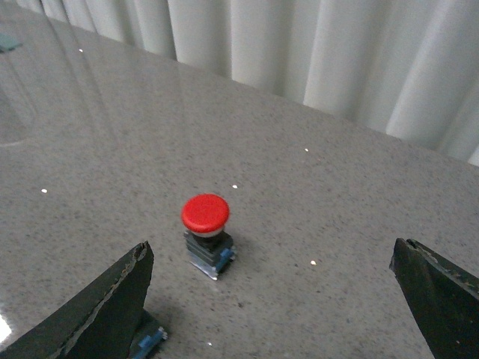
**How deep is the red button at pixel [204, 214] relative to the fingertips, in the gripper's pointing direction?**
About 10.9cm

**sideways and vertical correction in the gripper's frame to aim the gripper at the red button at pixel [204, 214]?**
Left by 3.5cm / down by 6.5cm

